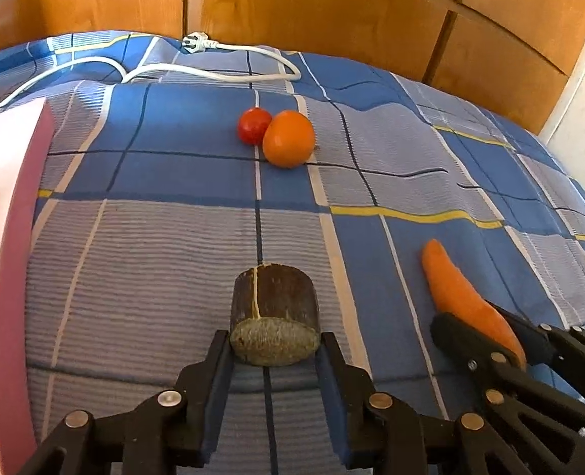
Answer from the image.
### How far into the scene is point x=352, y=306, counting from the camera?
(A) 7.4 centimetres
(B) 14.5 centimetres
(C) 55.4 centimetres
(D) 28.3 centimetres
B

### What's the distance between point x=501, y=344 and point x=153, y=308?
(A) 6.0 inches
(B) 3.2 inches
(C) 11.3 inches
A

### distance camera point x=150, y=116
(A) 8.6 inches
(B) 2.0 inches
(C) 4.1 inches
A

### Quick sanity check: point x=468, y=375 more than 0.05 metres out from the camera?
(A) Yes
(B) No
A

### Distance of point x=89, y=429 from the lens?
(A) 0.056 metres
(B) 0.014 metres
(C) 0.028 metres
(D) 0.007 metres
A

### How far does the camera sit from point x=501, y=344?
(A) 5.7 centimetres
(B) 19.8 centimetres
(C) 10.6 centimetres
C

